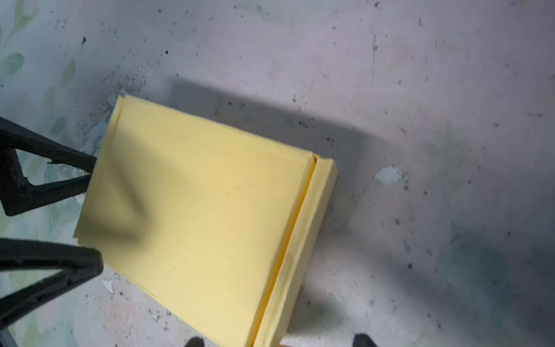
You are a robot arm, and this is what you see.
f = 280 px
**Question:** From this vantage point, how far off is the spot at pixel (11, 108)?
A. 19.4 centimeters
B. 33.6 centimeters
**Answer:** B. 33.6 centimeters

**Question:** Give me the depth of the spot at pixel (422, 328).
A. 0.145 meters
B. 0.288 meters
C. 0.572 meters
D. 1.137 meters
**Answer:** A. 0.145 meters

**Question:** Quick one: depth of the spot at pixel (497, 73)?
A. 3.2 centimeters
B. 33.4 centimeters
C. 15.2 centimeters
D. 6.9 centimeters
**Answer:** C. 15.2 centimeters

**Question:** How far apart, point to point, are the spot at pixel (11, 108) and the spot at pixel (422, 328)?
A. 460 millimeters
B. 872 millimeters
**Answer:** A. 460 millimeters

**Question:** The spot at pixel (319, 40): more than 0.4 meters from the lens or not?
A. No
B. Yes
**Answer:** A. No

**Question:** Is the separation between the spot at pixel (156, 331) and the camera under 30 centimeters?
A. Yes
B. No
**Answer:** A. Yes

